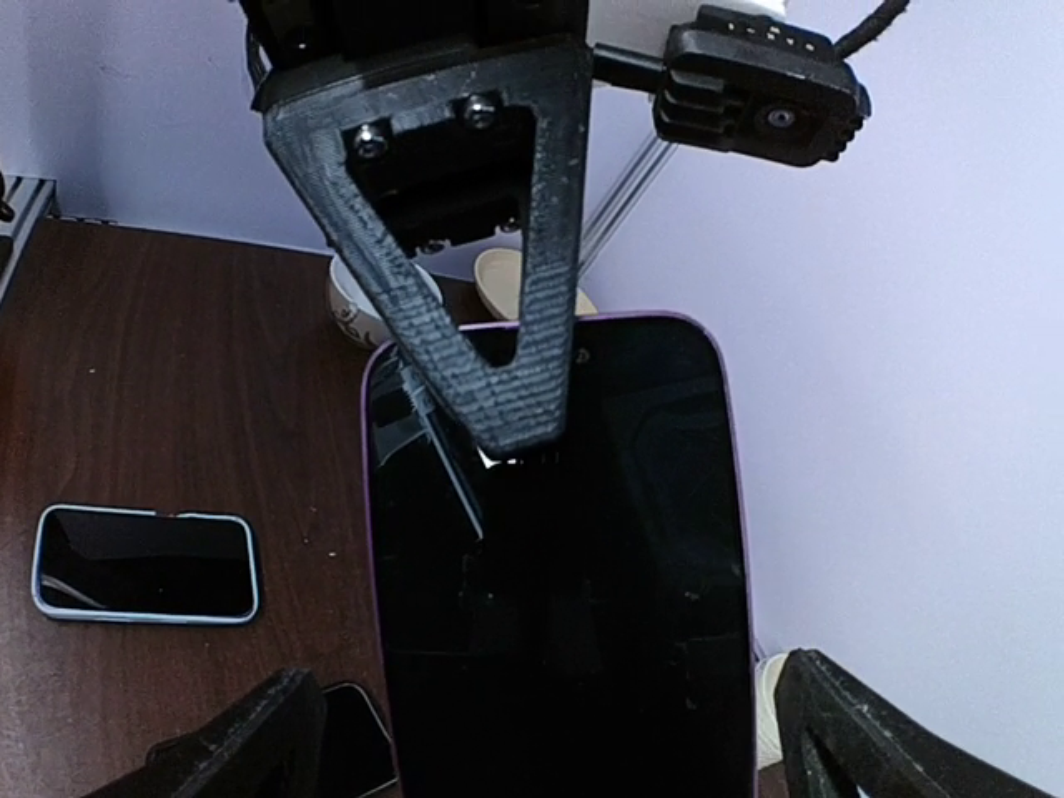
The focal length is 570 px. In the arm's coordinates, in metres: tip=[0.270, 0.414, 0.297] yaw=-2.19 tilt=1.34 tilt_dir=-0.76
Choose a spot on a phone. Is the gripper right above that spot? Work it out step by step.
Phone: pixel (108, 564)
Going straight down, the gripper lands at: (549, 697)
Gap right in the picture ≈ -0.159 m
Gap up in the picture ≈ 0.105 m
Picture right, in the arm's axes = (cos(yaw), sin(yaw)) = (cos(-2.19), sin(-2.19)) = (-0.580, -0.814)
Picture up, in the arm's axes = (-sin(yaw), cos(yaw)) = (0.814, -0.580)
Move = gap right * picture right + gap up * picture up = -0.159 * (-0.580, -0.814) + 0.105 * (0.814, -0.580) = (0.178, 0.069) m
Goal = tip + move = (0.270, 0.414) + (0.178, 0.069) = (0.448, 0.483) m
Distance to move = sqrt(0.178^2 + 0.069^2) = 0.191 m
Lined up (within 0.02 m)? 0.191 >= 0.02, so no
